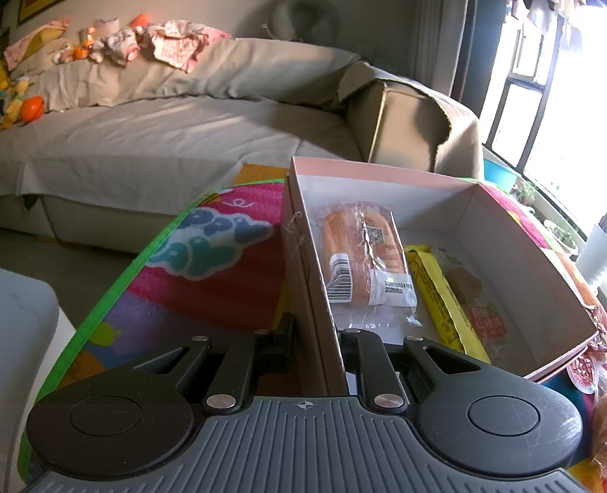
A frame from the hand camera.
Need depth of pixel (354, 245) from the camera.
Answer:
19 centimetres
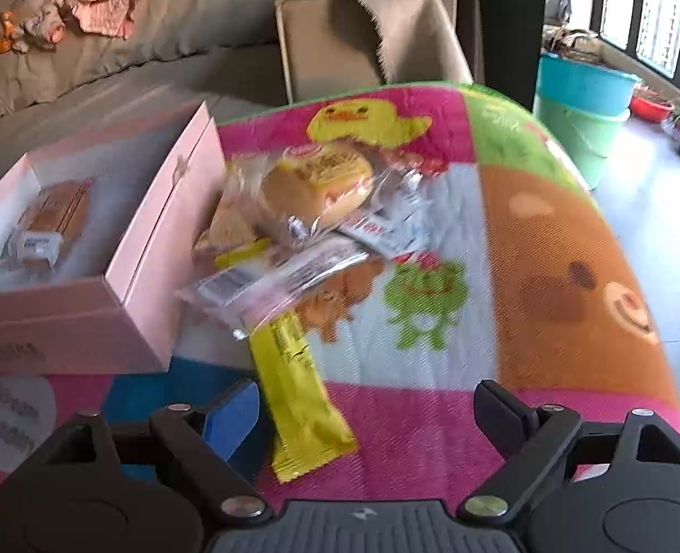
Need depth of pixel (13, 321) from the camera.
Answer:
17 centimetres
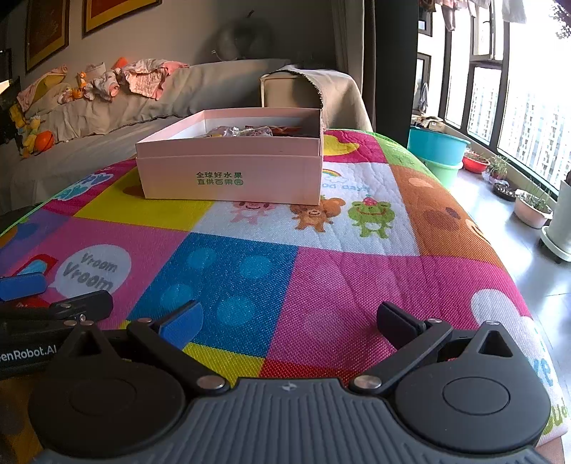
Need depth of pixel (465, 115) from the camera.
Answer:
247 centimetres
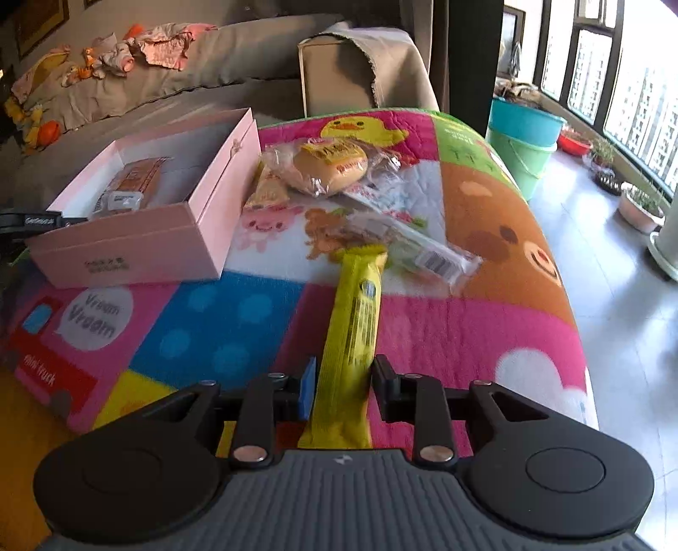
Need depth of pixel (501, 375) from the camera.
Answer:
16 centimetres
